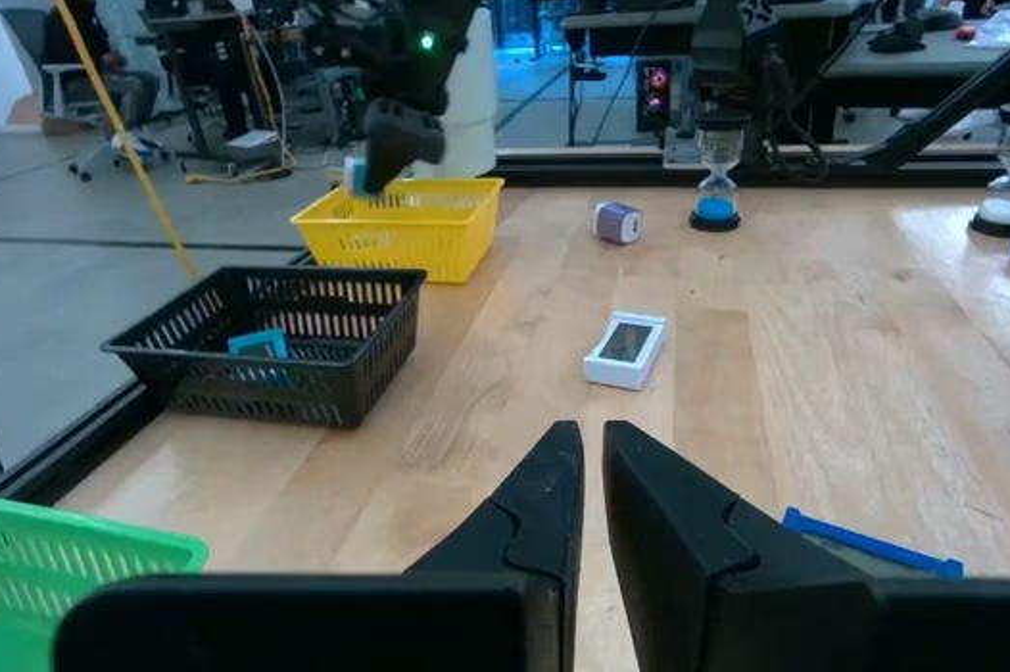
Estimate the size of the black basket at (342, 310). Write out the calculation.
True size ≈ 16.6 cm
Edge pixels: (112, 339), (411, 350)
Size in pixels = √((411 - 112)² + (350 - 339)²) = 299 px
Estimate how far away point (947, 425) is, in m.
0.32
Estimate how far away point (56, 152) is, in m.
4.67
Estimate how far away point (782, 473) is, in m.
0.29
